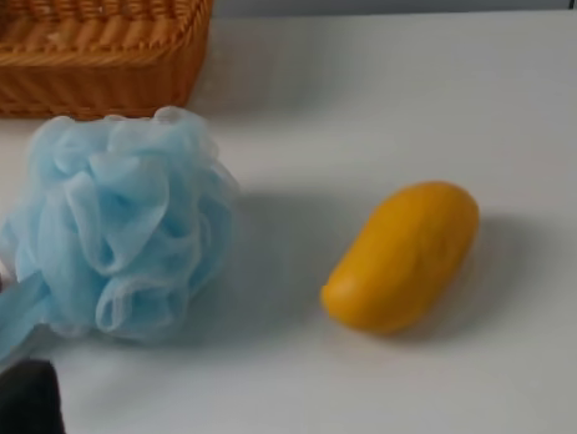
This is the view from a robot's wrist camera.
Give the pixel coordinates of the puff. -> x=119, y=225
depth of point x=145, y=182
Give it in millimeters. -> The estimated depth of point x=145, y=182 from the camera is 415 millimeters.
